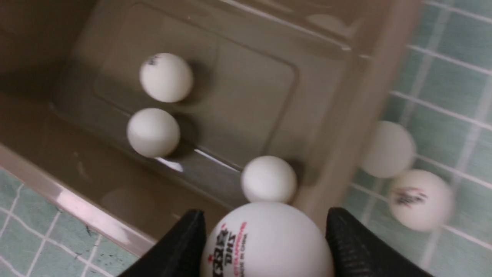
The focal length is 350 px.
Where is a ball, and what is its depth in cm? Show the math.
Pixel: (166, 74)
Endpoints: (139, 77), (193, 77)
Apparent size = 193 − 139 = 54 px
Physical size ≈ 4.4 cm
Depth = focal length × physical size / apparent size = 350 × 4.4 / 54 = 28.5 cm
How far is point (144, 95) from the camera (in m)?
0.323
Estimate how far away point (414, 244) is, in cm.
25.8
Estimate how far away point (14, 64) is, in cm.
30.3
